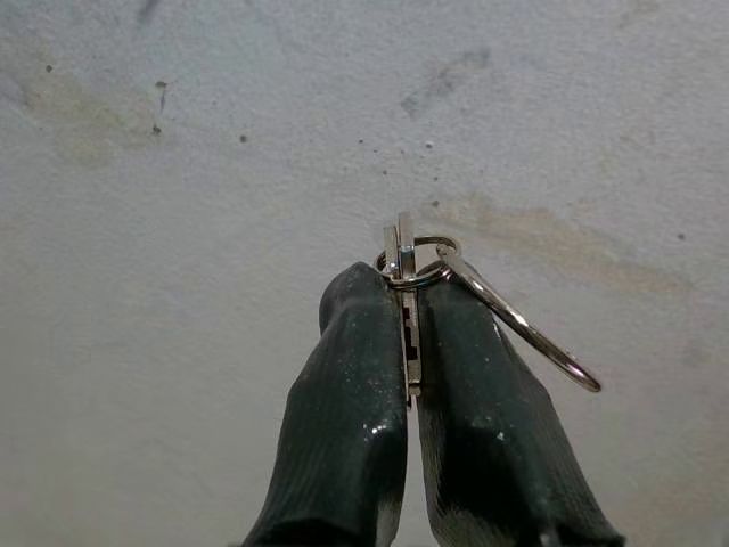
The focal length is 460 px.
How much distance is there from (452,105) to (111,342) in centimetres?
30.4

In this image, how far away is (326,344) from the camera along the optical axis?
0.07 metres

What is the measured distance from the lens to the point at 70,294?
33.9 centimetres

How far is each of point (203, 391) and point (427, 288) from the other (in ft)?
1.09

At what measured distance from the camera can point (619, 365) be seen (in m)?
0.32

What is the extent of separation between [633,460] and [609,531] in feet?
1.21

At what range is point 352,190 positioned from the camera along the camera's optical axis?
28.2 centimetres

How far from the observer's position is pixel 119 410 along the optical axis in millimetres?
395

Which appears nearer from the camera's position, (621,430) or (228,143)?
(228,143)

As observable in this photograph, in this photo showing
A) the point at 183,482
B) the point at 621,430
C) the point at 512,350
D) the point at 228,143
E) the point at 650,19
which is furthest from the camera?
the point at 183,482

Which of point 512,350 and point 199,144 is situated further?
point 199,144

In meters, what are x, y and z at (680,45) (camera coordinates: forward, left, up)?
(0.228, -0.156, 0.110)

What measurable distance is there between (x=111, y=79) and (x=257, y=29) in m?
0.09

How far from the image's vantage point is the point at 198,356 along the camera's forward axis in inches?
14.00

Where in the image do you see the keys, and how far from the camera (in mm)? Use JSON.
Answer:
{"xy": [406, 299], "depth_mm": 87}

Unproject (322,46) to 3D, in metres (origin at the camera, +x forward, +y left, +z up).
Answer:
(0.244, 0.022, 0.117)

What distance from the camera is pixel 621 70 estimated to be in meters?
0.24

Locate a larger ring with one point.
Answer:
[517,321]

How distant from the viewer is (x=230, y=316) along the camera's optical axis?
335mm
